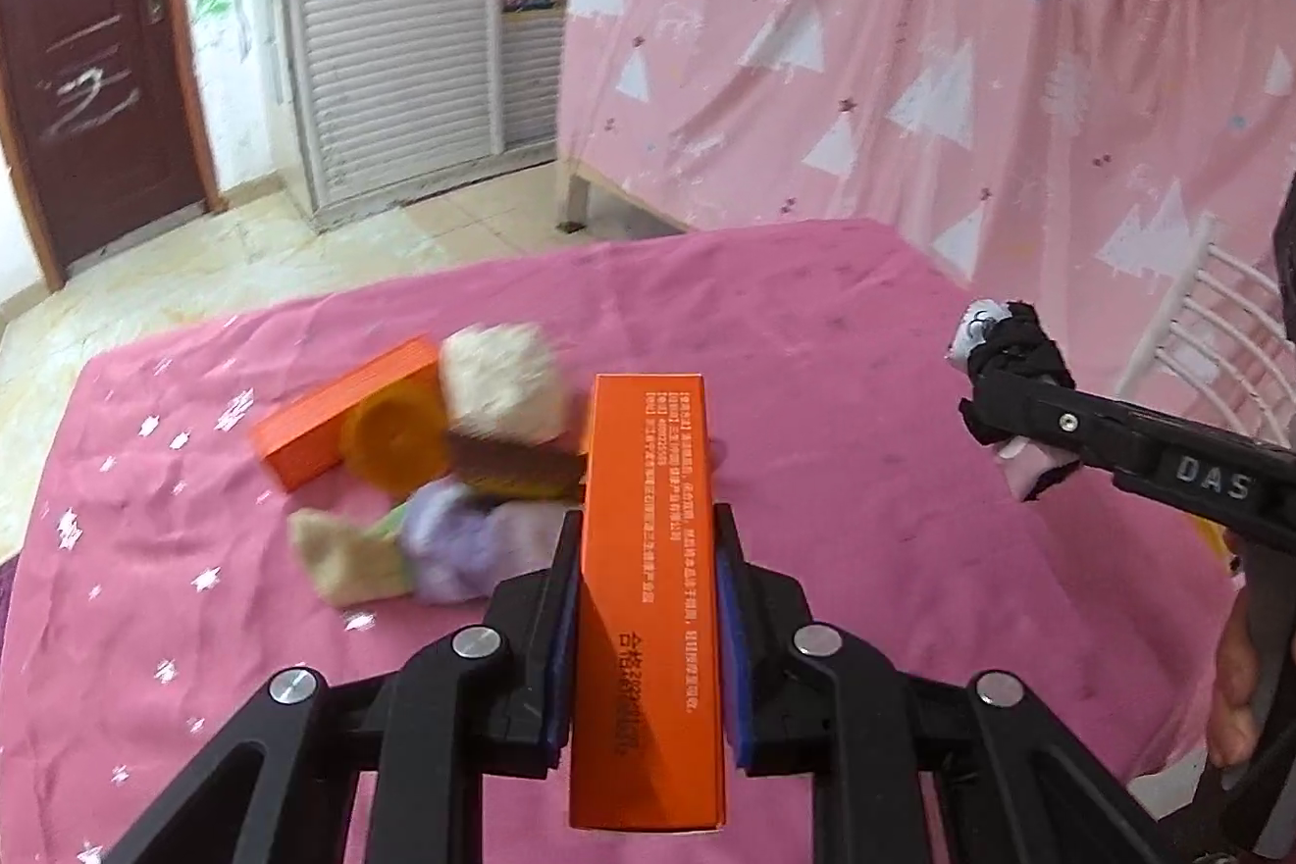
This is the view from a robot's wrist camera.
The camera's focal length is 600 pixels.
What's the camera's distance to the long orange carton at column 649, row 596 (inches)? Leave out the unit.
3.7
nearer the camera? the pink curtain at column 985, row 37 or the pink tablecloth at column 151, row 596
pink tablecloth
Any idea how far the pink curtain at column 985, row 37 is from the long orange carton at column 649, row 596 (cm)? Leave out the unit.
118.5
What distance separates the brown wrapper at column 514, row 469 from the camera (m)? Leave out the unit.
0.184
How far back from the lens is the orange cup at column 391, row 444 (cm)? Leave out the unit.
20.8
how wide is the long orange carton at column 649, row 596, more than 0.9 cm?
Yes.
